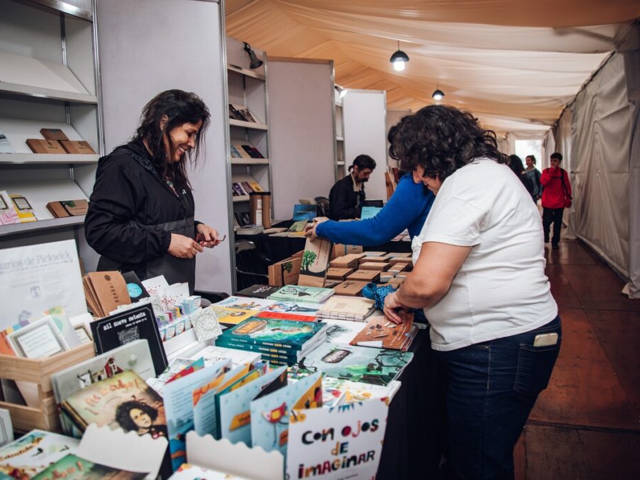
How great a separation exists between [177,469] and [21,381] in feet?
1.38

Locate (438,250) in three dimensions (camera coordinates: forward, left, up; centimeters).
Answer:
(133, -33, -3)

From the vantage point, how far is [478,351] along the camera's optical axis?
1.45 metres

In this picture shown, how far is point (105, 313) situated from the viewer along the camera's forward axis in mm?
1439

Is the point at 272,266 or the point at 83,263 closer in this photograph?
the point at 272,266

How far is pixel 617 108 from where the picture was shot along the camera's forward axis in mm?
5646

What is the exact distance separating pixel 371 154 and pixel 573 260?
138 inches

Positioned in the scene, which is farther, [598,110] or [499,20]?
[598,110]

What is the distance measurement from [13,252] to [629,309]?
17.0 feet

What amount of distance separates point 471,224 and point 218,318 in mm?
1033

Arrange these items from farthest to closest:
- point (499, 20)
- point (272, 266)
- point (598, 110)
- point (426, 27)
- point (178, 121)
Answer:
point (598, 110), point (426, 27), point (499, 20), point (272, 266), point (178, 121)

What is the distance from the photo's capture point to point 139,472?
89 centimetres

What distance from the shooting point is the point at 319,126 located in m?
5.95

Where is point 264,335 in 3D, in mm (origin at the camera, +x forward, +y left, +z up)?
(1550, 180, -310)

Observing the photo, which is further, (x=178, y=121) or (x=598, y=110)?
(x=598, y=110)

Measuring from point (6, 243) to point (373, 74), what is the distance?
338 inches

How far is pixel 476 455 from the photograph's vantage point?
1523 mm

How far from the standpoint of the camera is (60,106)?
3201 millimetres

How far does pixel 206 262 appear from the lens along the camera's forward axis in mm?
3431

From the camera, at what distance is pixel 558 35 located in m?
4.16

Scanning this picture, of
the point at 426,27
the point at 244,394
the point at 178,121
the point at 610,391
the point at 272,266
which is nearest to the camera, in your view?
the point at 244,394

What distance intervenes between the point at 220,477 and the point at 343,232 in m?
1.38

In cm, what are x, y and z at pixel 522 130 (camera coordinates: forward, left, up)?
(1854, -785, 425)
